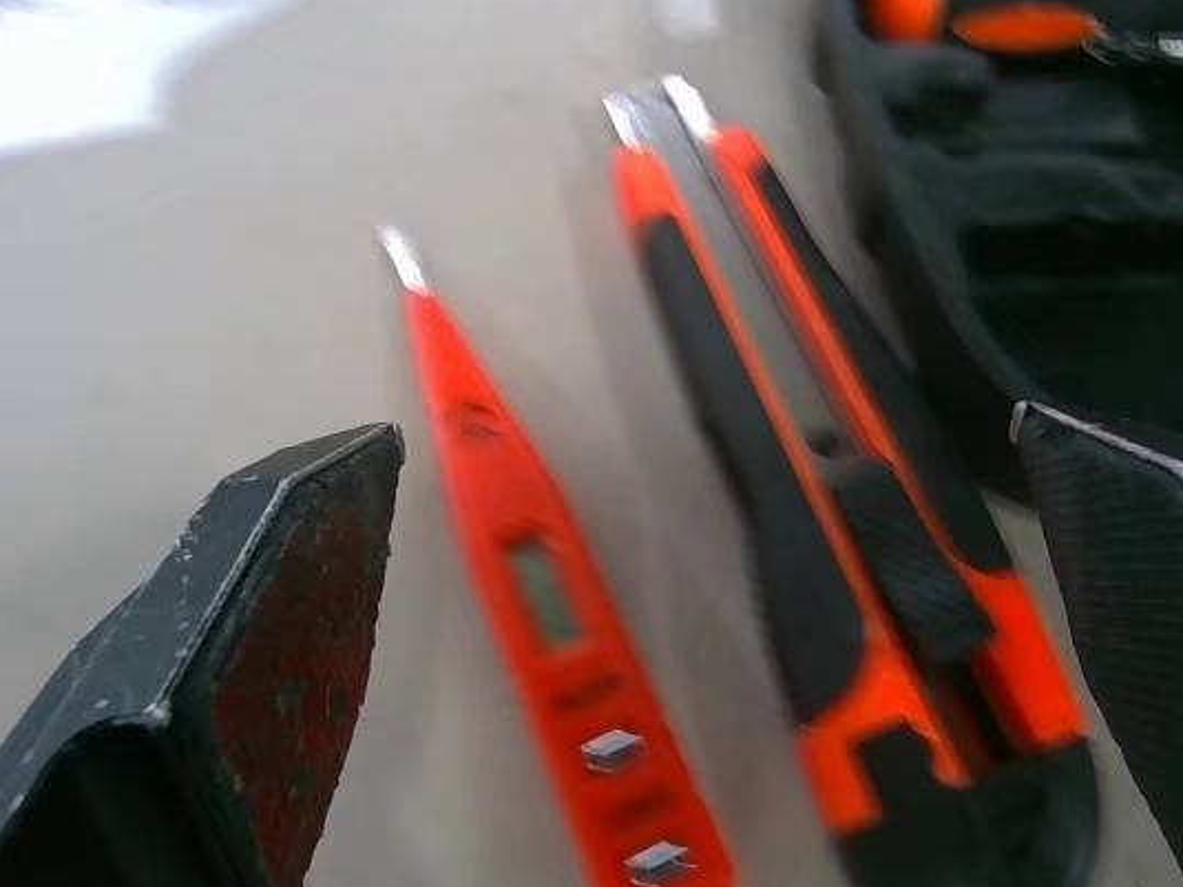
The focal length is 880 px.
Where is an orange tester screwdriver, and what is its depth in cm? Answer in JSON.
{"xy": [646, 835], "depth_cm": 11.0}
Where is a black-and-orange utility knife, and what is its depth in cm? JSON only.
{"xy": [940, 724], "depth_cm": 10.9}
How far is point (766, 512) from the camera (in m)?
0.12
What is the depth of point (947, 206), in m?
0.15
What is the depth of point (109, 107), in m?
0.17
